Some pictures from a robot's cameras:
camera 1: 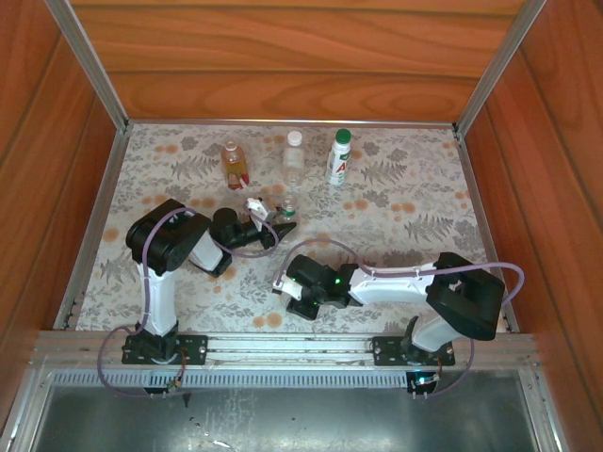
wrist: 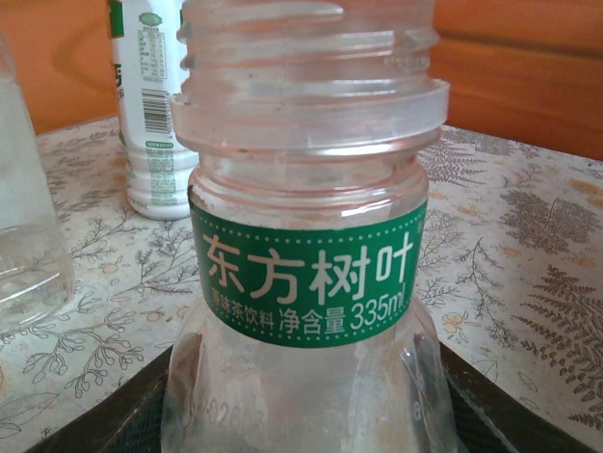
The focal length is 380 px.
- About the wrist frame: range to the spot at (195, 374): 7.7 cm
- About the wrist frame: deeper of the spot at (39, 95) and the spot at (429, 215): the spot at (39, 95)
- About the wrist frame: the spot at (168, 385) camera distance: 7.6 cm
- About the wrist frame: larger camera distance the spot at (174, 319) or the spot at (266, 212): the spot at (174, 319)
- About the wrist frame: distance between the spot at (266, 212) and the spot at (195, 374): 3.9 cm
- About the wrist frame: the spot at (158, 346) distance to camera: 19.5 cm
